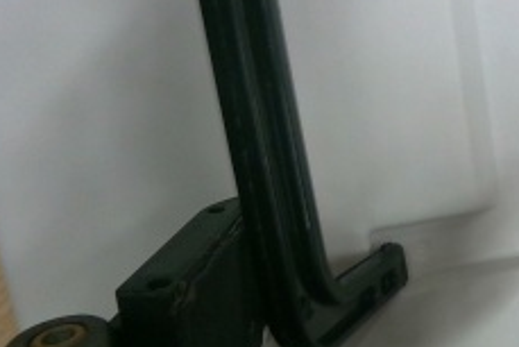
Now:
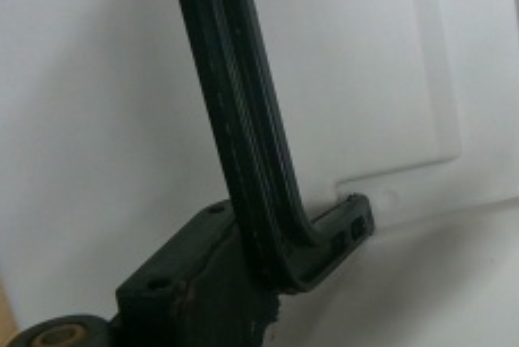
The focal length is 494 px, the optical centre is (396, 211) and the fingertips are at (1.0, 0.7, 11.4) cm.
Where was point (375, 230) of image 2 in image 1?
[409, 280]
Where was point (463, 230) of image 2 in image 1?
[499, 282]
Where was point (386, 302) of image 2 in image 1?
out of view
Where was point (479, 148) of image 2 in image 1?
[517, 198]
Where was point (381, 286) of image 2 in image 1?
[409, 337]
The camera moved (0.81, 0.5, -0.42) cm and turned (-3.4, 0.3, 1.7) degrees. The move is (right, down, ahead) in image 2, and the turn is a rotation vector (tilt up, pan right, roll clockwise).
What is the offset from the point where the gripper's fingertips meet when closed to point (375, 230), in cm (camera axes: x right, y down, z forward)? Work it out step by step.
Same point in image 1: (409, 280)
Lens distortion: small
Corrected for the turn = (409, 280) rotated by (3.4, -0.3, -1.7) degrees = (408, 250)
Disparity in x = 408 - 375 = 33 px
Pixels from centre = 408 - 396 = 12 px
Depth = (focal length · move right - pixels from centre · move ahead) / disparity = (494 · 0.81 - 12 · (-0.42)) / 33 = (400.14 - (-5.04)) / 33 = 405.18 / 33 = 12.3 cm
Right of the camera = (x - centre x) · depth / focal length = (375 - 396) · 12.3 / 494 = -0.5 cm
Down from the camera = (y - centre y) · depth / focal length = (230 - 211) · 12.3 / 494 = 0.5 cm
Offset = (right, down, depth) - fingertips = (-0.5, 0.5, 12.3) - (1.0, 0.7, 11.4) = (-1.5, -0.2, 0.9) cm
If I closed now, would that point be between the fingertips? maybe
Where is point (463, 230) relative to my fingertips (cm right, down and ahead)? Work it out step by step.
Same point in image 1: (499, 282)
Lens distortion: small
Corrected for the turn = (499, 282) rotated by (3.4, -0.3, -1.7) degrees = (497, 249)
Disparity in x = 497 - 463 = 34 px
Pixels from centre = 497 - 396 = 101 px
Depth = (focal length · move right - pixels from centre · move ahead) / disparity = (494 · 0.81 - 101 · (-0.42)) / 34 = (400.14 - (-42.42)) / 34 = 442.56 / 34 = 13.0 cm
Right of the camera = (x - centre x) · depth / focal length = (463 - 396) · 13.0 / 494 = 1.8 cm
Down from the camera = (y - centre y) · depth / focal length = (230 - 211) · 13.0 / 494 = 0.5 cm
Offset = (right, down, depth) - fingertips = (1.8, 0.5, 13.0) - (1.0, 0.7, 11.4) = (0.8, -0.2, 1.6) cm
If I closed now, would that point be between the fingertips? no
